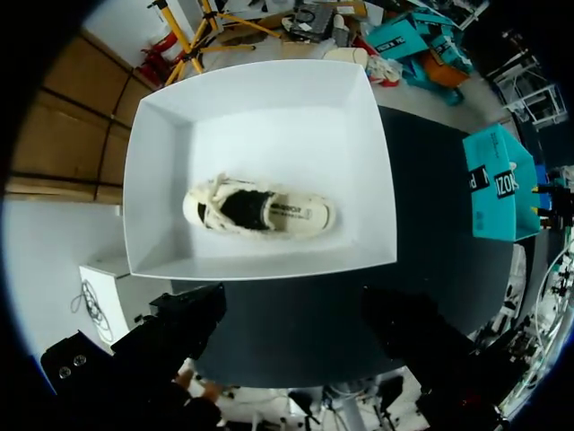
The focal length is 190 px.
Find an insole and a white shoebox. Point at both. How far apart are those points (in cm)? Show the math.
Insole: at (293, 215), depth ≈ 31.6 cm
White shoebox: at (293, 123), depth ≈ 33.6 cm
Gap across the image ≈ 18.0 cm
Depth gap = 33.6 - 31.6 = 2.0 cm
Distance = √(gap across the image² + depth gap²) = √(18.0² + 2.0²) = 18.1 cm
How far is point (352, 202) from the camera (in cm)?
34.3
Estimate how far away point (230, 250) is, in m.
0.34
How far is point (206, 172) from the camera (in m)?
0.34
